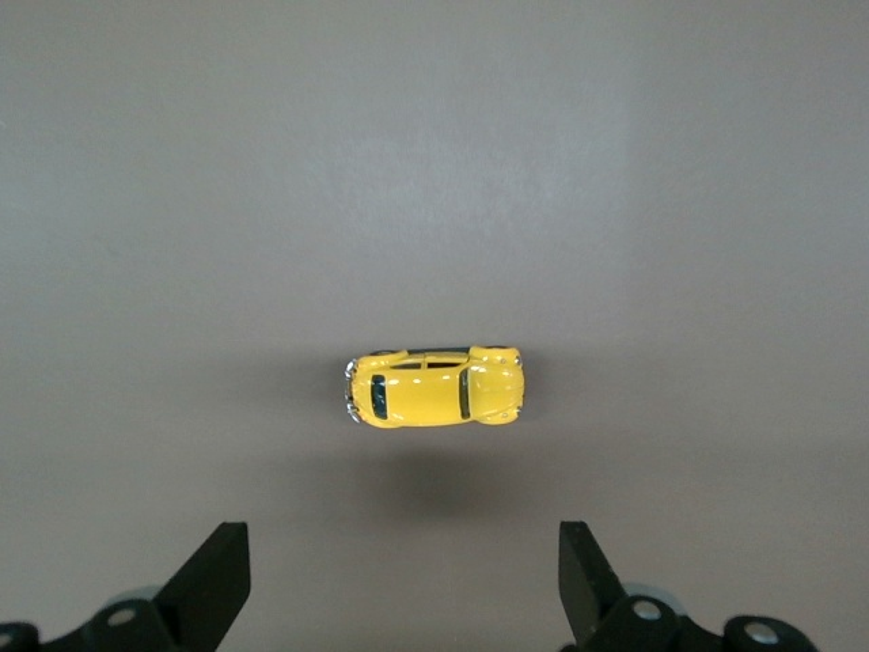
Q1. Does the width of the car exceed 1 inch?
a) No
b) Yes
A1. b

Q2. Next: overall length of the car.
a) 26 inches
b) 14 inches
c) 4 inches
d) 8 inches
A2. c

Q3. what is distance of the car to the camera
a) 21 inches
b) 37 inches
c) 12 inches
A3. c

